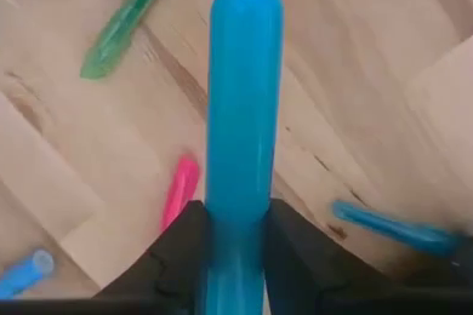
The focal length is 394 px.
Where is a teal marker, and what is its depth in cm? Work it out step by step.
Location: (243, 113)
Edges: (206, 141), (274, 143)
Apparent size = sqrt((274 - 206)^2 + (143 - 141)^2) = 68 px
Real size ≈ 1.6 cm
Depth = focal length * real size / apparent size = 394 * 1.6 / 68 = 9.3 cm
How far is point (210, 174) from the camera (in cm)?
9.7
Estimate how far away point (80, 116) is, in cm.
23.4
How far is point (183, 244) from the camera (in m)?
0.08
